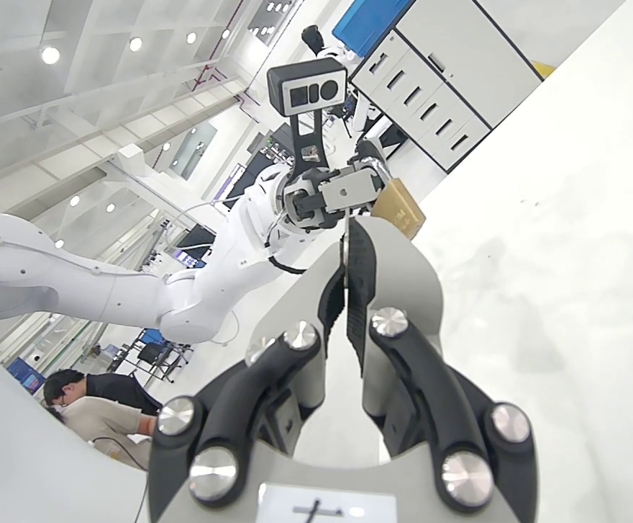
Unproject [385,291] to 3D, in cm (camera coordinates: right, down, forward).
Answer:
(2.1, 0.8, 10.3)

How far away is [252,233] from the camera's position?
485 millimetres

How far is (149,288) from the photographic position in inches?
21.77

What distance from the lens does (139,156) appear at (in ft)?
18.619

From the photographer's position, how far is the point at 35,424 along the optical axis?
0.351 metres

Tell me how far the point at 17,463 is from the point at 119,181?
648.8 centimetres

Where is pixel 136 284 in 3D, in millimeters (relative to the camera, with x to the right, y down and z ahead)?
(-282, 34, 542)

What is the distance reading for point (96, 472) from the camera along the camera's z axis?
0.368m

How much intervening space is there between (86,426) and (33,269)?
117.7 centimetres

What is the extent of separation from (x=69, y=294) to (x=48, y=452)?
0.220m

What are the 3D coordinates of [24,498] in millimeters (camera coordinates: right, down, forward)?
(-263, 215, 298)

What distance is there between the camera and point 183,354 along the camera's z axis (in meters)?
5.471

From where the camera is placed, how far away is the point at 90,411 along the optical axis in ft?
4.429

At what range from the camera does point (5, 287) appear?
43.2cm

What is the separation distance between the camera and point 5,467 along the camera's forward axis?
0.300 meters
